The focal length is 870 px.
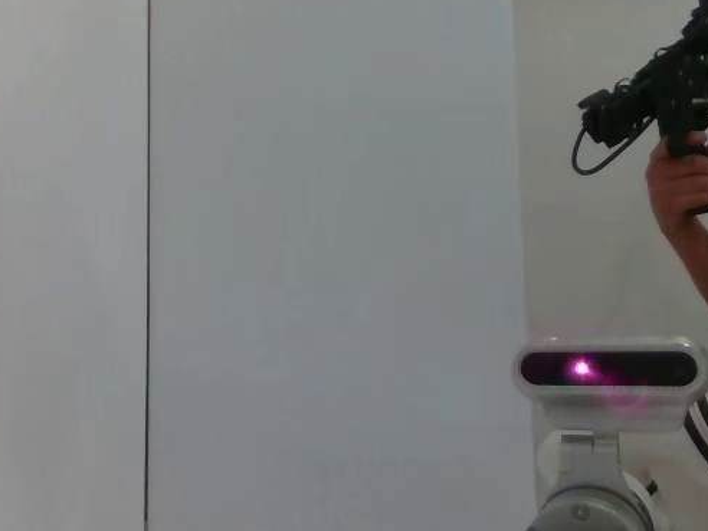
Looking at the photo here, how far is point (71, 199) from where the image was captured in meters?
0.775

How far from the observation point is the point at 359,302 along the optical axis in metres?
0.893

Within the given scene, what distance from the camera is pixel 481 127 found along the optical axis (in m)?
0.894

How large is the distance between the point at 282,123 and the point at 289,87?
0.039 meters

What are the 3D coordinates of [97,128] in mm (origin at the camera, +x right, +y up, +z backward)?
(-242, 129, -825)

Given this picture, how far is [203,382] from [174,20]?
0.383 m

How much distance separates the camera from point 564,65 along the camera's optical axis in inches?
71.54

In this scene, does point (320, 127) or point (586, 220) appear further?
point (586, 220)

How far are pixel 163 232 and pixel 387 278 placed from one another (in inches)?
9.49

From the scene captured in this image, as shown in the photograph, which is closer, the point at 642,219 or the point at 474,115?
the point at 474,115

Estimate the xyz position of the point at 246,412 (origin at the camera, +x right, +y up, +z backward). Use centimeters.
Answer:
(-11.0, -15.0, -89.4)

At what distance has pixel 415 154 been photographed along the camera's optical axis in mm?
900

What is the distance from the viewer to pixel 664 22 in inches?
71.15

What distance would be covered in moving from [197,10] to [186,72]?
0.219ft

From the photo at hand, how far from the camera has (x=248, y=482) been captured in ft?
2.911

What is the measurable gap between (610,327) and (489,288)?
0.981 metres

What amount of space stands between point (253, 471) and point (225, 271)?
206 mm

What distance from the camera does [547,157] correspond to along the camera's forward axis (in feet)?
5.947

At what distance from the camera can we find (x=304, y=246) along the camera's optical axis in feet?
2.968

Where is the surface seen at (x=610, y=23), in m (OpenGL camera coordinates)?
(0.524, 0.495, -1.813)

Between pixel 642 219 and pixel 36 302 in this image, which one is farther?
pixel 642 219
